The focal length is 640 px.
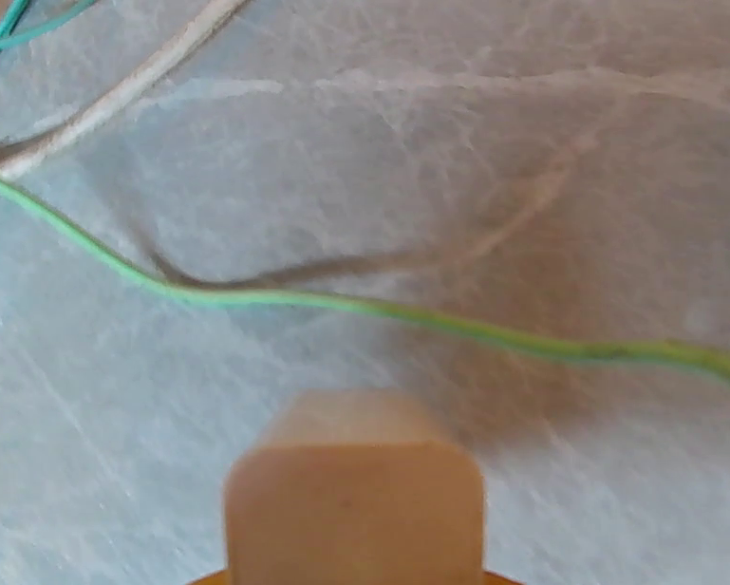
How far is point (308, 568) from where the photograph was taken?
0.209ft

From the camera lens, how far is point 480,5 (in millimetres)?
141

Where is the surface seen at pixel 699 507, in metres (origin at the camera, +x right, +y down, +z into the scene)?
(0.077, 0.050, 0.125)

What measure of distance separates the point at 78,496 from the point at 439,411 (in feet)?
0.37

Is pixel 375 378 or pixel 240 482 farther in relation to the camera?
pixel 375 378

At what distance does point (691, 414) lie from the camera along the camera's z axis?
126mm

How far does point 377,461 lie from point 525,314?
82 mm

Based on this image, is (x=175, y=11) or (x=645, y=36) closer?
(x=645, y=36)

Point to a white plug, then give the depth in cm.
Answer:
(355, 501), 6.4 cm

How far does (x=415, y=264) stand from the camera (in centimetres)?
14.5

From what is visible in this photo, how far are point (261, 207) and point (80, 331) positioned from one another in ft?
0.22

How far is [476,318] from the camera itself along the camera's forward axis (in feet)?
0.46

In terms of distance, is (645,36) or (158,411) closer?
(645,36)

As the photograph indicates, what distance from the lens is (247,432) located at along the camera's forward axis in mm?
156

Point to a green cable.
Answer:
(586, 351)

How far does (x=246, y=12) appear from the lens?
0.16 meters

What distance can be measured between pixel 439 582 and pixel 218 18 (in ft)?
0.47

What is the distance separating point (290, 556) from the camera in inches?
2.50

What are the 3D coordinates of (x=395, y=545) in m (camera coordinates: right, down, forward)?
(0.003, 0.027, 0.064)
